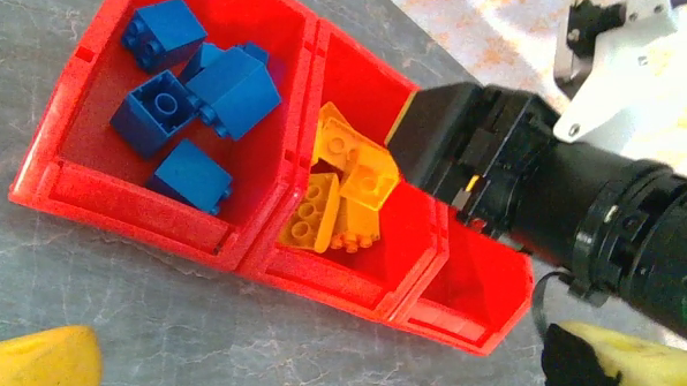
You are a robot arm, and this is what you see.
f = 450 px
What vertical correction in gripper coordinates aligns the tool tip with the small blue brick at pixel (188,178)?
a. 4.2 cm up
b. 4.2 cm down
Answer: b
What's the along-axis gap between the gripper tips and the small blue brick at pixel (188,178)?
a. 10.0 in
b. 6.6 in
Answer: b
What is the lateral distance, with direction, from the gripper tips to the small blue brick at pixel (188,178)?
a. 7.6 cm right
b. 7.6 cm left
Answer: b
